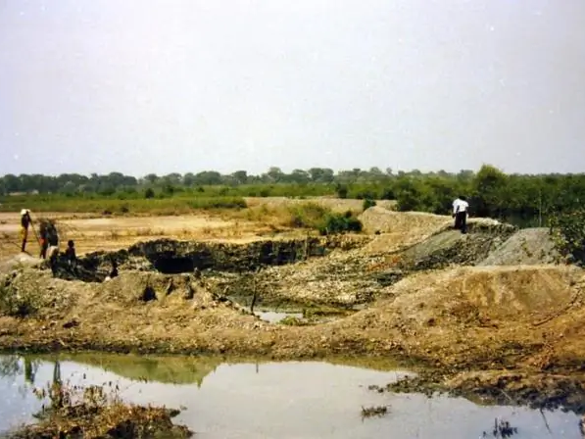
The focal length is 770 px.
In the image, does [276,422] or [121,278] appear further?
[121,278]

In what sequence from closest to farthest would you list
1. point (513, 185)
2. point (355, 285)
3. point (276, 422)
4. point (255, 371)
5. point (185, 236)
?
point (276, 422), point (255, 371), point (355, 285), point (185, 236), point (513, 185)

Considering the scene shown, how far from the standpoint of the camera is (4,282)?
18.8m

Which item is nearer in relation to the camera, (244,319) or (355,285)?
(244,319)

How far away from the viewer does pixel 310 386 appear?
1346 cm

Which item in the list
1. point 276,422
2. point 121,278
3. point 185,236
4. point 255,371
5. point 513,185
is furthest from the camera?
point 513,185

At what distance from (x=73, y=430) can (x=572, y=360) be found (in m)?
8.40

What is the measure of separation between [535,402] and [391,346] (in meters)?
3.84

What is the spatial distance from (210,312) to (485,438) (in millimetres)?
8125

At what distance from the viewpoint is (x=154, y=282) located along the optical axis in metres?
18.3

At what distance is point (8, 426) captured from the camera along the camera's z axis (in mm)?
11488

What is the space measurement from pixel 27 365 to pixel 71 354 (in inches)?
35.4

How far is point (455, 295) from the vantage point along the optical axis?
16.9 m

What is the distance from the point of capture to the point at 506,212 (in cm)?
4250

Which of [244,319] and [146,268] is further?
[146,268]

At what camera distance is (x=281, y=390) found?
13299 millimetres

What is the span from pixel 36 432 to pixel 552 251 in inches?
547

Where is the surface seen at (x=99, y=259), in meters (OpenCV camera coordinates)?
(-6.29, 1.29, 25.26)

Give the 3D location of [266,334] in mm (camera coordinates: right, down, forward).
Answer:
(-552, 2405, 16161)

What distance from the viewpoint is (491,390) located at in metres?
12.5

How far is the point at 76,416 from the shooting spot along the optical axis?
11.7 metres

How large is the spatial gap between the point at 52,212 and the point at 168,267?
31.2 meters

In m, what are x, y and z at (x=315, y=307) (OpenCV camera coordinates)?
(0.61, 2.36, 20.82)
